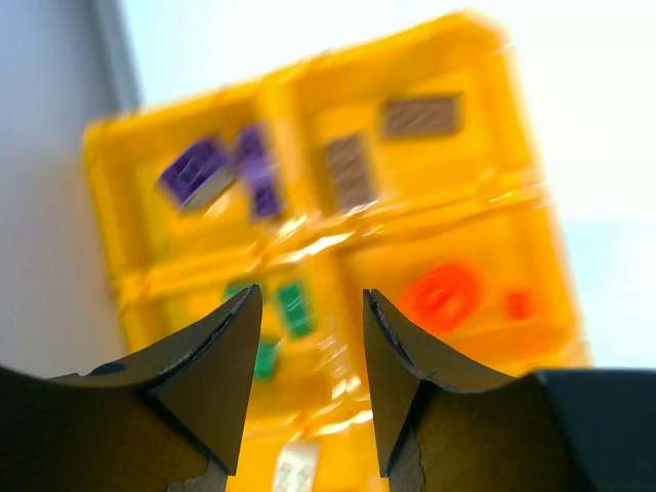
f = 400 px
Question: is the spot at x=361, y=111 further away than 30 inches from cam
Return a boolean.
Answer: false

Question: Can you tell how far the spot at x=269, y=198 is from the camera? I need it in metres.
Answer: 0.317 metres

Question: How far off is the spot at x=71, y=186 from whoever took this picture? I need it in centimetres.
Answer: 31.6 centimetres

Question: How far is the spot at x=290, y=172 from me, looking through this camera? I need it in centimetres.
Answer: 27.2 centimetres

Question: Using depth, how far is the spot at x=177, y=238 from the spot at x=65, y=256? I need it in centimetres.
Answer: 9.0 centimetres

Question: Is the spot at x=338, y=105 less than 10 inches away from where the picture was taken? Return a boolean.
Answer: false

